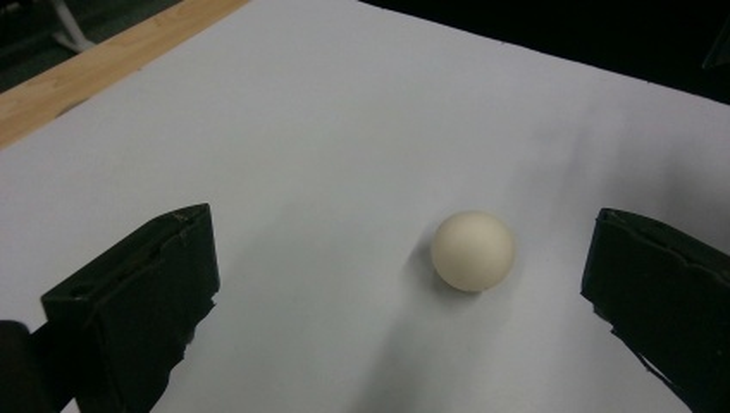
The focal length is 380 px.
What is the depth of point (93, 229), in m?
0.21
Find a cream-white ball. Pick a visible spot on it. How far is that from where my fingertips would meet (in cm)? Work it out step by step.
Where the fingertips would meet: pixel (396, 231), depth ≈ 11.4 cm
Cream-white ball: pixel (472, 245), depth ≈ 16.9 cm
Forward = object depth - fingertip depth = 16.9 - 11.4 = 5.5 cm
Right of the fingertips ≈ 3.9 cm
Down from the fingertips ≈ 1.0 cm
Distance = √(forward² + right² + down²) = √(5.5² + 3.9² + 1.0²) = 6.8 cm
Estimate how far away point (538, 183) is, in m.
0.24
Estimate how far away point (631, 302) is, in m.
0.07
